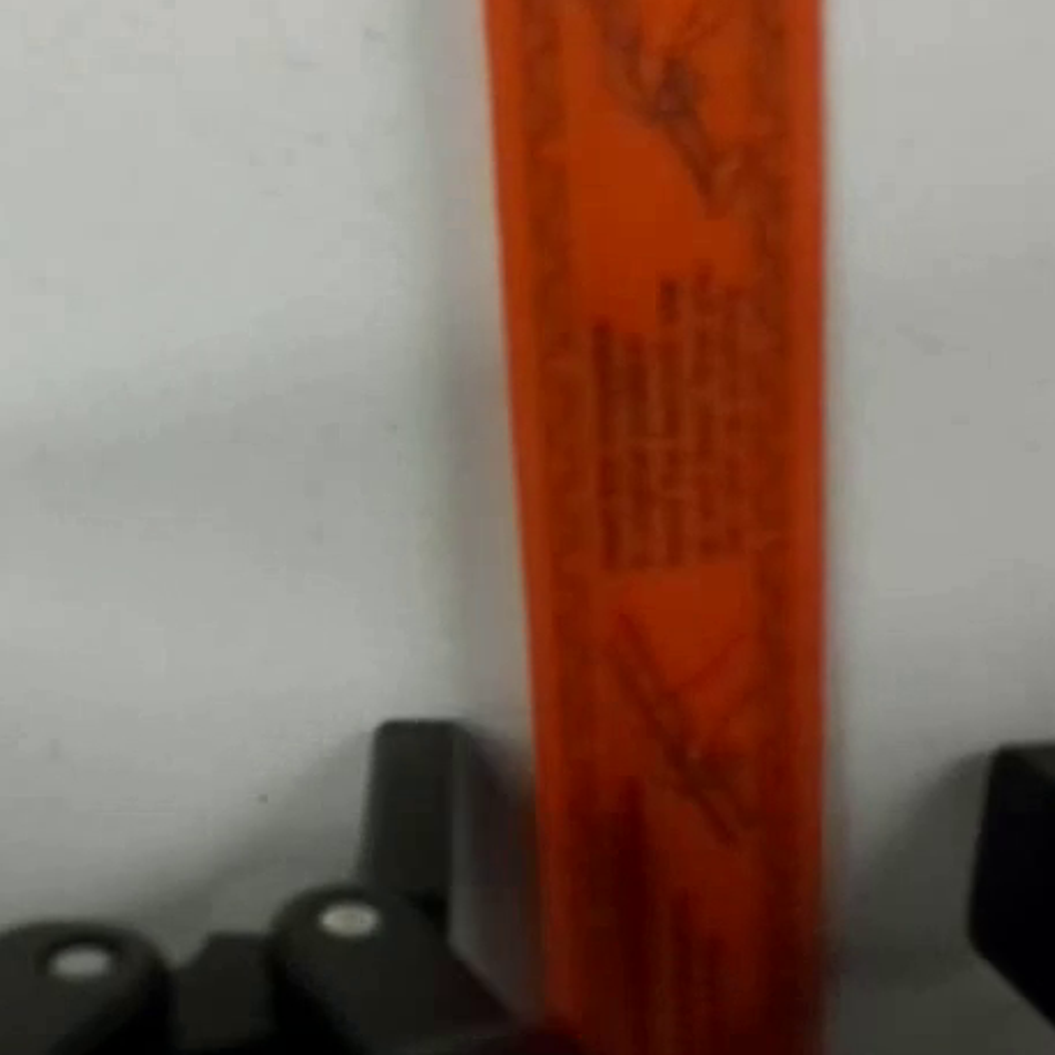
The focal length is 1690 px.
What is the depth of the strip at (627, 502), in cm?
14.9
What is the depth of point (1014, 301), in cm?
14.2
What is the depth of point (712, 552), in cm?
15.1
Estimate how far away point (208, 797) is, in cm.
16.5
